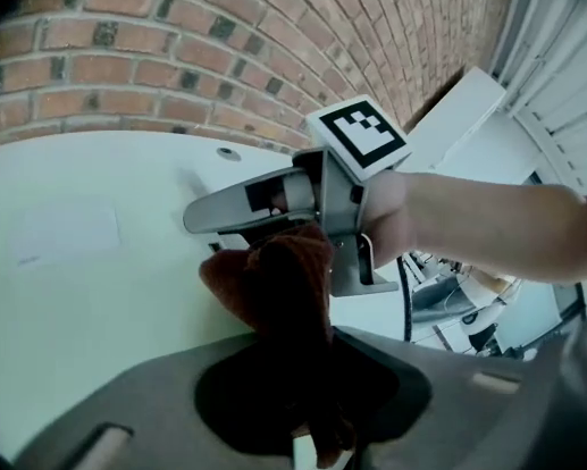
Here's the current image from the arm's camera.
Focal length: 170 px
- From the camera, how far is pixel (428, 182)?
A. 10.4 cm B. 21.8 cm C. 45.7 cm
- A.
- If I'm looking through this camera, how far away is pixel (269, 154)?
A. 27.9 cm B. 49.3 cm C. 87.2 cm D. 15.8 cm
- B.
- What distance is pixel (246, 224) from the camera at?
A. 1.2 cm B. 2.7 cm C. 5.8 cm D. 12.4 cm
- D.
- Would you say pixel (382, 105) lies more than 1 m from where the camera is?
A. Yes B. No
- B.
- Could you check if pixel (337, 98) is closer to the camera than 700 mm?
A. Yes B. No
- A.
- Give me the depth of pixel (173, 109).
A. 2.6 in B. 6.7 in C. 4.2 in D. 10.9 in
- D.
